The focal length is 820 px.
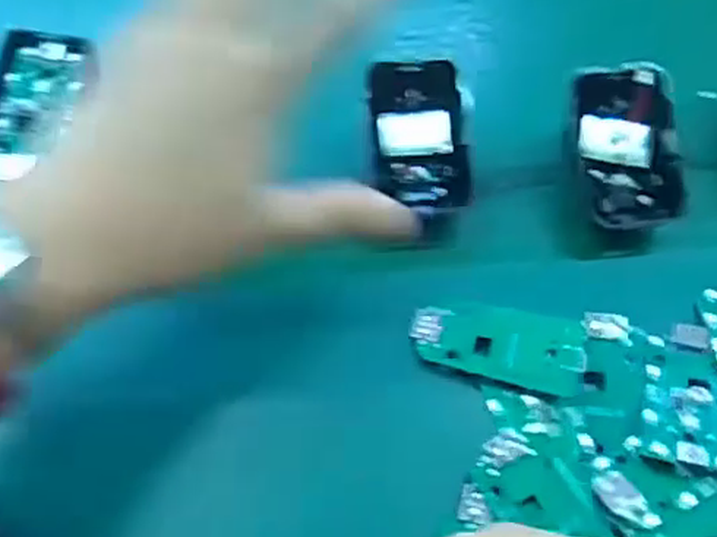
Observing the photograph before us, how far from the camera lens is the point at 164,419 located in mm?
349

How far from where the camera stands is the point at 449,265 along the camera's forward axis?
1.267 ft

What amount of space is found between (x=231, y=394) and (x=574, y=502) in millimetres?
157

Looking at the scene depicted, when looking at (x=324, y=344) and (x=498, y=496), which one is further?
(x=324, y=344)

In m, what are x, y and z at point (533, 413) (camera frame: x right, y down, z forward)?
(0.065, 0.054, 0.303)

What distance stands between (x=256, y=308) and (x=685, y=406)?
0.607 ft

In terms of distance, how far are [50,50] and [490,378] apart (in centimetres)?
24.1

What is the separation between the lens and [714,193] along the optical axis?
1.254 feet

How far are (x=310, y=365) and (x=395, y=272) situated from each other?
0.06m

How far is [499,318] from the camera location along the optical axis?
318mm

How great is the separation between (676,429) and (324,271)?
169mm

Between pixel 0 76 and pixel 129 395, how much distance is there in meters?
0.15

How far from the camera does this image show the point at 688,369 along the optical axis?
1.010ft

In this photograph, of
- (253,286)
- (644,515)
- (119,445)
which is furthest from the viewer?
(253,286)

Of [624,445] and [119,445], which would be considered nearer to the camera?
[624,445]

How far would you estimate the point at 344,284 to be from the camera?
0.38 metres

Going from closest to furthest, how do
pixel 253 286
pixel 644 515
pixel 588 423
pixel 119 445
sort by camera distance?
1. pixel 644 515
2. pixel 588 423
3. pixel 119 445
4. pixel 253 286

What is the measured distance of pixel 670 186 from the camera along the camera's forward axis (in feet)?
1.13

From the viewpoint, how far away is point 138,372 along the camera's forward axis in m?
0.35

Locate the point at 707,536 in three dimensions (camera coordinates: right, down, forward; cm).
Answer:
(11.5, 8.8, 26.8)

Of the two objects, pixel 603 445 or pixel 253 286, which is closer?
pixel 603 445

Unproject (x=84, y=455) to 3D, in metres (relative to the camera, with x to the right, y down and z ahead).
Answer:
(-0.112, 0.076, 0.332)

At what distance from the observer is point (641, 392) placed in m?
0.30
